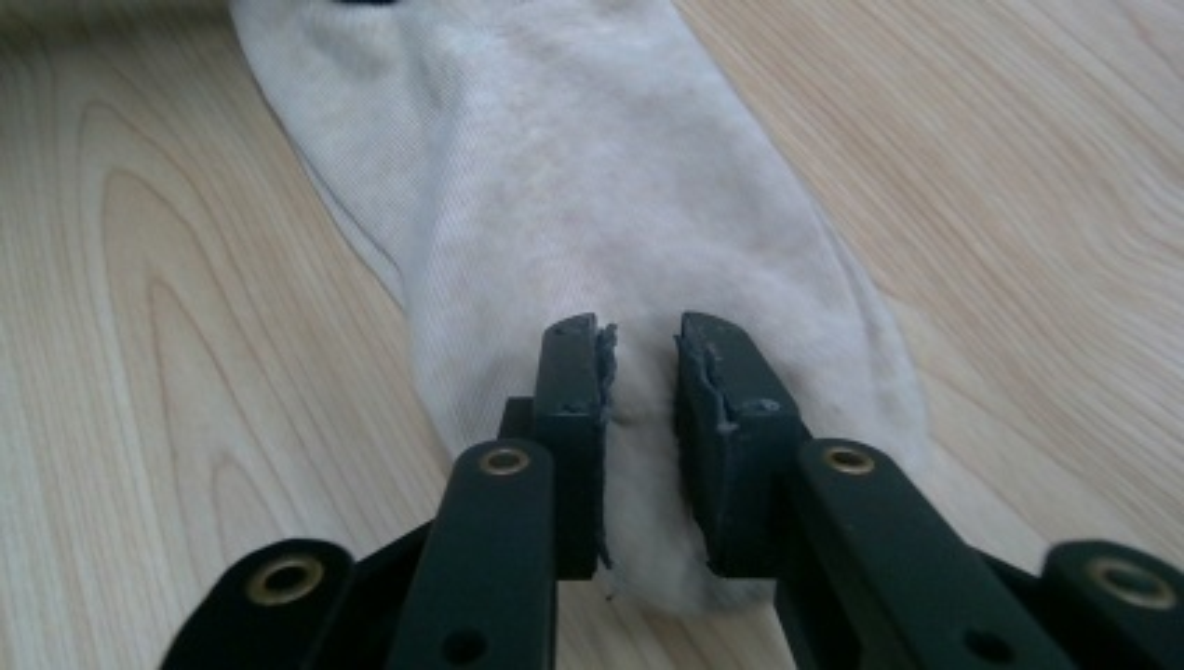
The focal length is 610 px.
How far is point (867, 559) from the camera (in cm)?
5.5
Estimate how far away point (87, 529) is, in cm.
11.9
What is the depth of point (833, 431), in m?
0.092
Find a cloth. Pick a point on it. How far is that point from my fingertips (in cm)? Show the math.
Where the fingertips would meet: at (638, 370), depth ~ 11.2 cm
Cloth: at (554, 174), depth ~ 12.1 cm
Ahead = object depth - fingertip depth = 12.1 - 11.2 = 0.9 cm
Right of the fingertips ~ -1.6 cm
Down from the fingertips ~ -3.8 cm
Straight-line distance = sqrt(ahead**2 + right**2 + down**2) = sqrt(0.9**2 + (-1.6)**2 + (-3.8)**2) = 4.2 cm
